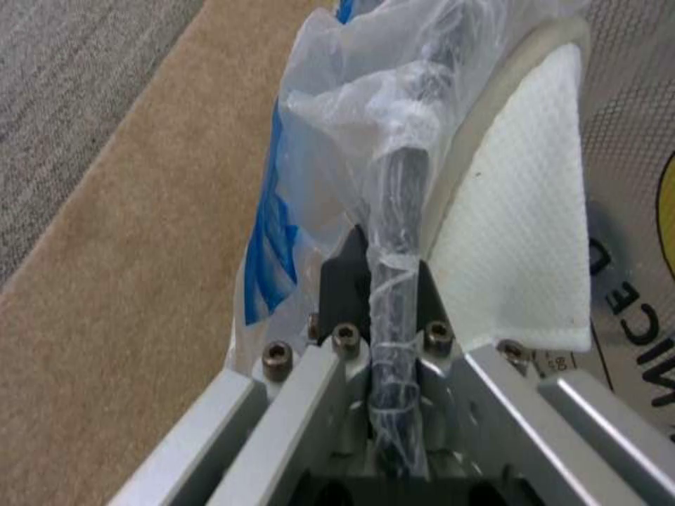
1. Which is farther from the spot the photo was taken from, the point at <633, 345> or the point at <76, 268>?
Farther: the point at <76, 268>
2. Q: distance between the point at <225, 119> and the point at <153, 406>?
Best guess: 26.3 cm.
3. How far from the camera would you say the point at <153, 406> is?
It's about 31.4 cm away.
